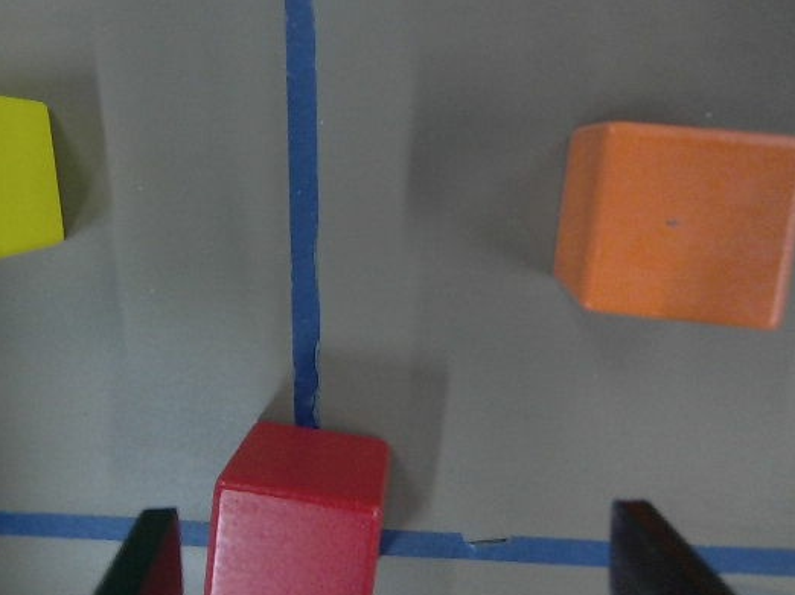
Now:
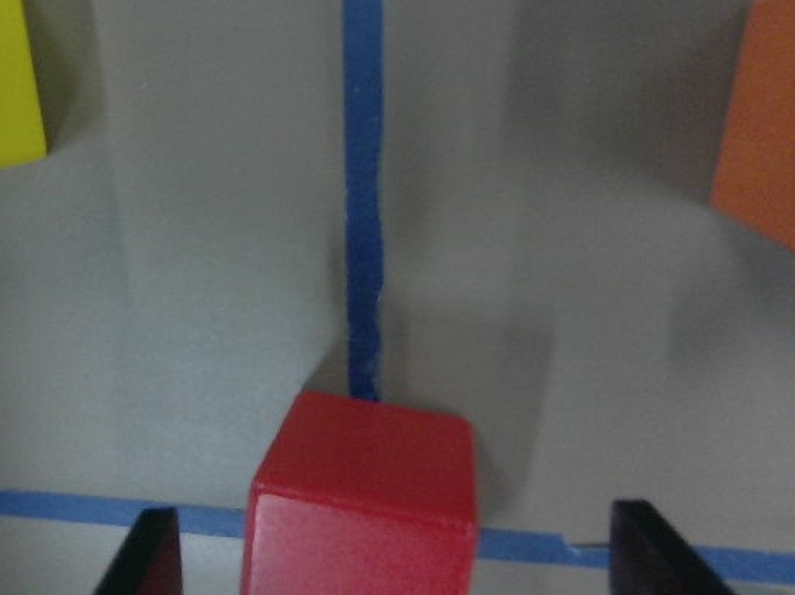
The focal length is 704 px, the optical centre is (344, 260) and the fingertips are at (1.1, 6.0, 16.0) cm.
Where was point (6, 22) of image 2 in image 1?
[41, 143]
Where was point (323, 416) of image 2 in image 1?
[273, 438]
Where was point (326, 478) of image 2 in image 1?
[273, 478]
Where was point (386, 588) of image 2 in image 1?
[316, 560]
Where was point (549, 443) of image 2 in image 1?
[448, 459]
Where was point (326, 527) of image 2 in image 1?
[272, 514]
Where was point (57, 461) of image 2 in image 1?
[59, 486]
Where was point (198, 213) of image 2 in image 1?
[179, 284]
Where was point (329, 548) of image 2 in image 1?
[274, 530]
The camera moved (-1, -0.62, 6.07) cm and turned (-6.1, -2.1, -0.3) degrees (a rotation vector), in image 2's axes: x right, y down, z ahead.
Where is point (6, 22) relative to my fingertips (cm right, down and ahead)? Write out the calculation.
In image 1: (41, 143)
Lens distortion: small
Without the rotation = (41, 143) rotated by (6.1, 2.1, 0.3) degrees = (65, 65)
Shift in x = 65 − 6 = 59 px
Pixels from centre = 65 − 344 = -279 px
Depth = (focal length × move right − pixels from centre × move ahead) / shift = (704 × (-1) − (-279) × 6.07) / 59 = (-704 − (-1693.53)) / 59 = 989.53 / 59 = 16.8 cm
Right of the camera = (x − centre x) × depth / focal length = (6 − 344) × 16.8 / 704 = -8.1 cm
Down from the camera = (y − centre y) × depth / focal length = (22 − 260) × 16.8 / 704 = -5.7 cm
Offset = (right, down, depth) − fingertips = (-8.1, -5.7, 16.8) − (1.1, 6.0, 16.0) = (-9.2, -11.7, 0.8) cm
Would closing now pinch that exact spot? no
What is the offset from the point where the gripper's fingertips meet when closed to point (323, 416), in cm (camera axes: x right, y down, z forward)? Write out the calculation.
In image 1: (273, 438)
Lens distortion: small
Without the rotation = (273, 438) rotated by (6.1, 2.1, 0.3) degrees = (299, 359)
Shift in y = 359 − 416 = -57 px
Pixels from centre = 359 − 260 = 99 px
Depth = (focal length × move down − pixels from centre × move ahead) / shift = (704 × (-0.62) − 99 × 6.07) / (-57) = (-436.48 − 600.93) / (-57) = -1037.41 / (-57) = 18.2 cm
Right of the camera = (x − centre x) × depth / focal length = (323 − 344) × 18.2 / 704 = -0.5 cm
Down from the camera = (y − centre y) × depth / focal length = (416 − 260) × 18.2 / 704 = 4.0 cm
Offset = (right, down, depth) − fingertips = (-0.5, 4.0, 18.2) − (1.1, 6.0, 16.0) = (-1.6, -2.0, 2.2) cm
Would closing now pinch that exact spot? no
